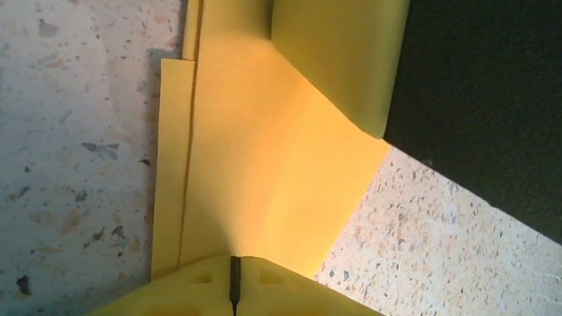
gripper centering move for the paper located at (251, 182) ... Right 0.3 cm; up 1.8 cm
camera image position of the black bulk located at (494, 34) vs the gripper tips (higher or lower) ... Higher
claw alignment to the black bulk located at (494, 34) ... Right 3.3 cm; up 6.0 cm
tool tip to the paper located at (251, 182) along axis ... 1.3 cm
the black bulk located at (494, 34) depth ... 5.3 cm
